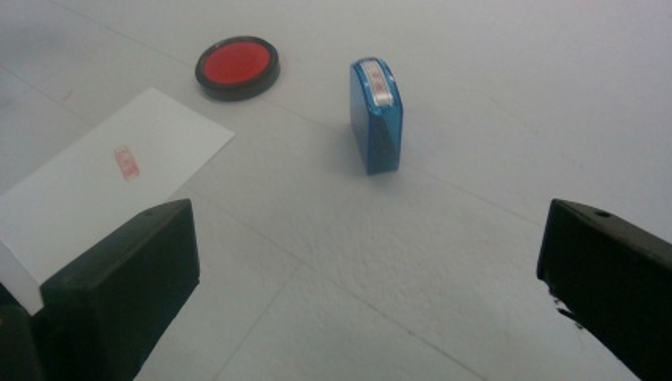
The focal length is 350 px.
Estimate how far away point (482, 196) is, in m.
0.210
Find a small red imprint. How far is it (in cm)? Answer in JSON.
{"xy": [124, 157], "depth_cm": 25.0}
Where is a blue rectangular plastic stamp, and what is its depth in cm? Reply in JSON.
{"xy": [376, 110], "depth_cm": 18.4}
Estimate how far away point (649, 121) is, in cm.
23.1
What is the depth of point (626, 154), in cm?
21.8
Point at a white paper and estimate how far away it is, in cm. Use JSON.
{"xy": [65, 207], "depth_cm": 23.1}
